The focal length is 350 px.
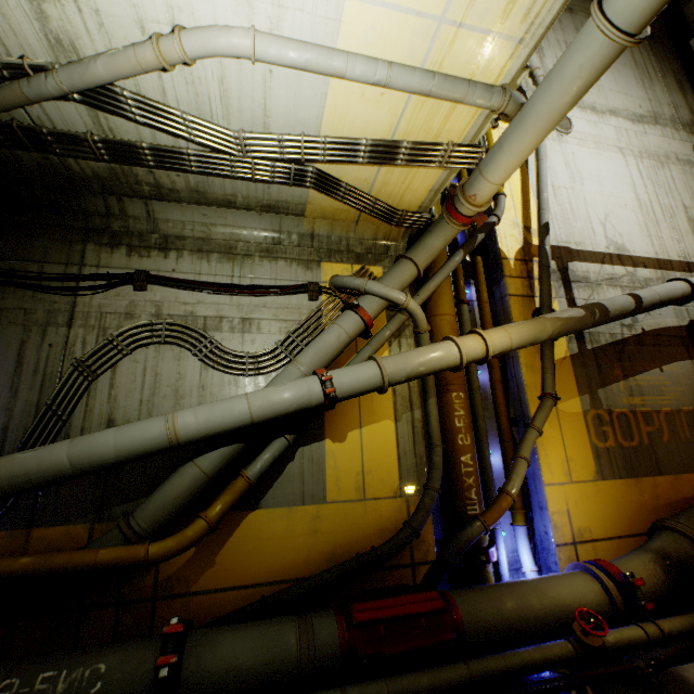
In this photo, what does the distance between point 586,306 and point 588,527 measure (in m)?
4.30

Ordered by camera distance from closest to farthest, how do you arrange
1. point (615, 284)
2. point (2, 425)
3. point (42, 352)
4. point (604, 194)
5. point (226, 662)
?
point (226, 662) < point (2, 425) < point (42, 352) < point (615, 284) < point (604, 194)

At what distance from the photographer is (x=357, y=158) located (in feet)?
17.3

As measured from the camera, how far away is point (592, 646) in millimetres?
4312

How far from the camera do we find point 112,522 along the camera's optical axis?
502 centimetres

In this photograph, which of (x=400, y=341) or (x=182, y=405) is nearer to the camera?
(x=182, y=405)

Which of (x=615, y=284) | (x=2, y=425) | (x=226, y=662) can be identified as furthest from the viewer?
(x=615, y=284)

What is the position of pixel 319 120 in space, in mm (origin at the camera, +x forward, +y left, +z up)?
(4770, 380, 3108)

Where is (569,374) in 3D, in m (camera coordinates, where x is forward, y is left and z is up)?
(7.66, -4.92, -0.61)

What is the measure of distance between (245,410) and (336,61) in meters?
4.29

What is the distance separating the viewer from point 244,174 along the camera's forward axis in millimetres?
5473

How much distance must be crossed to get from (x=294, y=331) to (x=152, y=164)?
3.35 meters

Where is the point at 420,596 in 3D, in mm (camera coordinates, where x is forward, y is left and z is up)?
(4738, -999, -3413)

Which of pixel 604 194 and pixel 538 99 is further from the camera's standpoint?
pixel 604 194

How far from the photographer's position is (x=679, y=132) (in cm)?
1148

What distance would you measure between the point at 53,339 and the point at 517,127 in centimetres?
747

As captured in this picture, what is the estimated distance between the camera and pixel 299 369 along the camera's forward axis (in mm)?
5539

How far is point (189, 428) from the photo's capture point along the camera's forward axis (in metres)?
4.49

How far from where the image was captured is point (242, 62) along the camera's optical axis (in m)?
4.01

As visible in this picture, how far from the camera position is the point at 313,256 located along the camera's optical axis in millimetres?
7004

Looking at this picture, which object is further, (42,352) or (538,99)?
(42,352)

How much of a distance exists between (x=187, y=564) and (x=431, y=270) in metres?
6.71

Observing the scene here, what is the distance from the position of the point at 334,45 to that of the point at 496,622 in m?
7.42
